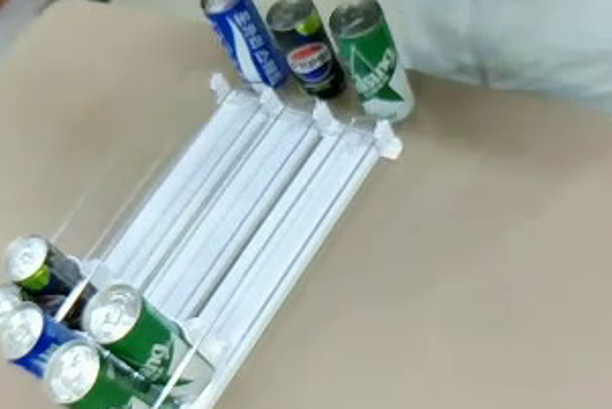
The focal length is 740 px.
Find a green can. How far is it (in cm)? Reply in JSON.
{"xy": [369, 51], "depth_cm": 65.3}
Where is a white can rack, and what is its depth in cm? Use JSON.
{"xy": [218, 241], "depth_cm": 72.9}
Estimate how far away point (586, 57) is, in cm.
76.3
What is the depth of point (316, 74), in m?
0.747
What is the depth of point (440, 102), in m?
0.728
